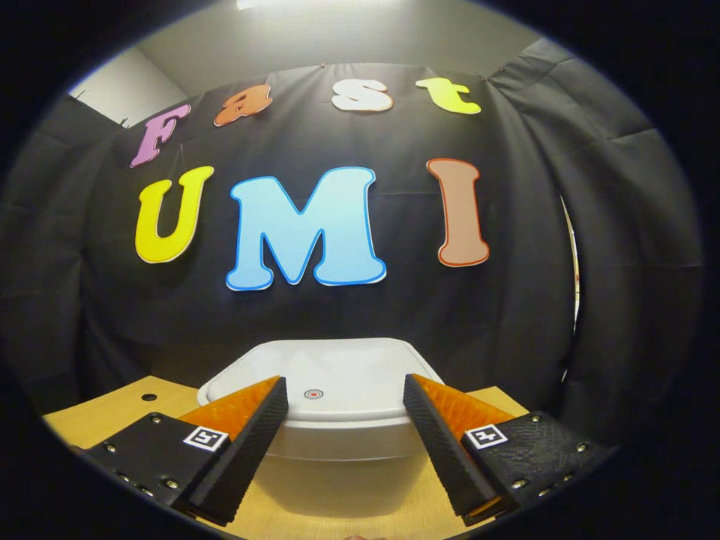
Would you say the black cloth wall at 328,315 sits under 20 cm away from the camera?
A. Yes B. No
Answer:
B. No
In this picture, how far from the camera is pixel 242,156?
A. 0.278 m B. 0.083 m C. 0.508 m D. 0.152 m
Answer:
C. 0.508 m
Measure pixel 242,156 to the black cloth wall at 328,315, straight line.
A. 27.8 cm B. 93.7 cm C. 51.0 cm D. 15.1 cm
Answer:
C. 51.0 cm
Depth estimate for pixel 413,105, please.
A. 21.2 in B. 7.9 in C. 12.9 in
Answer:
A. 21.2 in
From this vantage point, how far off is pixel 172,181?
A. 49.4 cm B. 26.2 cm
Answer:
A. 49.4 cm
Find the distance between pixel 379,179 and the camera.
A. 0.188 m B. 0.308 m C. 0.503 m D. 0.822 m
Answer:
C. 0.503 m
